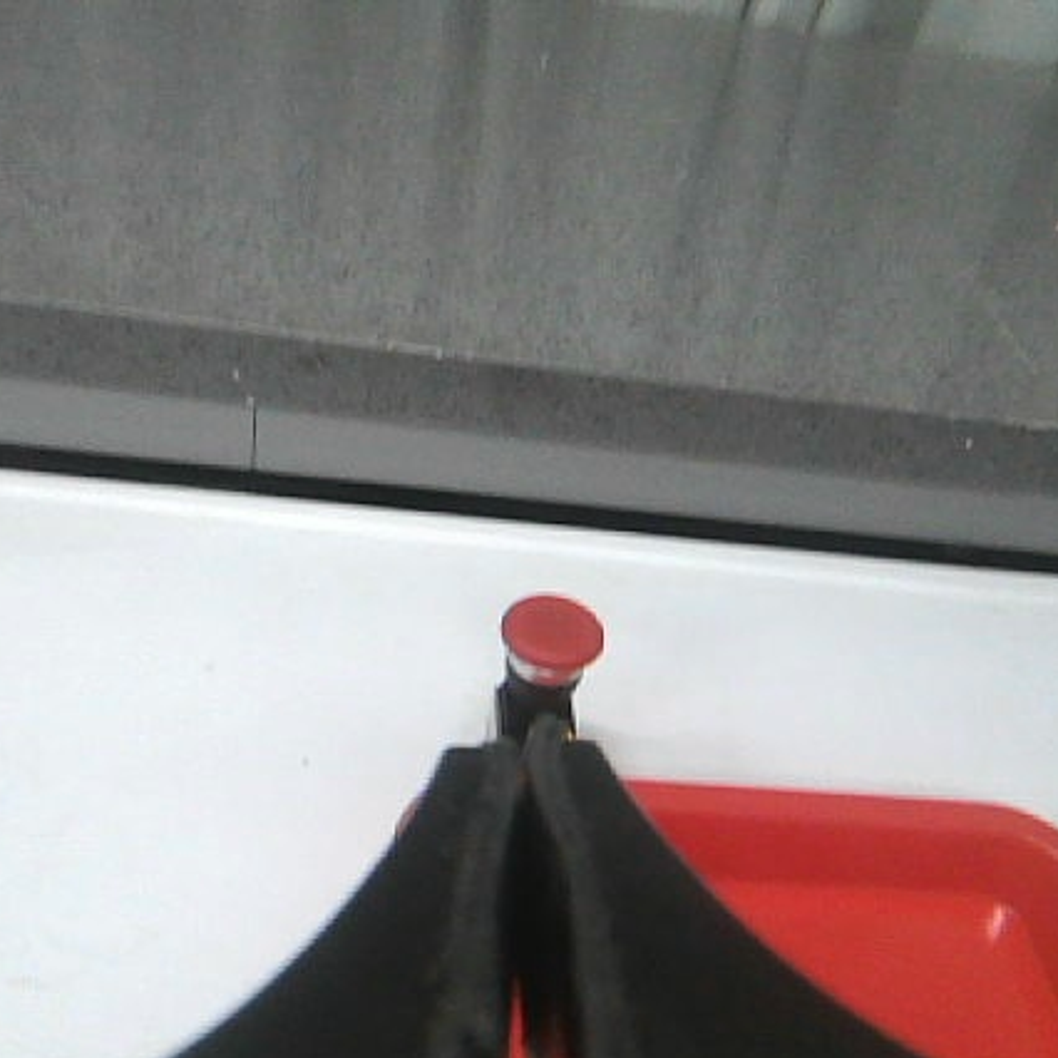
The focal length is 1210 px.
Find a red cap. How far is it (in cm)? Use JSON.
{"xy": [552, 634], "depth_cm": 44.3}
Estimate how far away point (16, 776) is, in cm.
45.3
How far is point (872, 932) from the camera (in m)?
0.453
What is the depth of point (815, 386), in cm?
57.0
